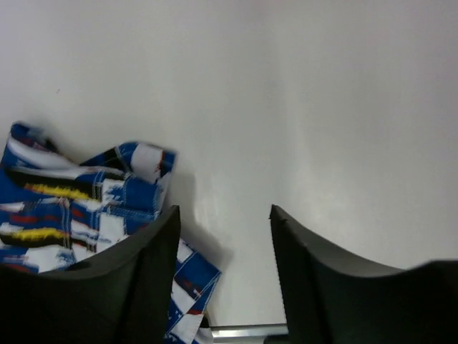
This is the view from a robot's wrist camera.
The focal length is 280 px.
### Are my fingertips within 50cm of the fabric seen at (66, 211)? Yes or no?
yes

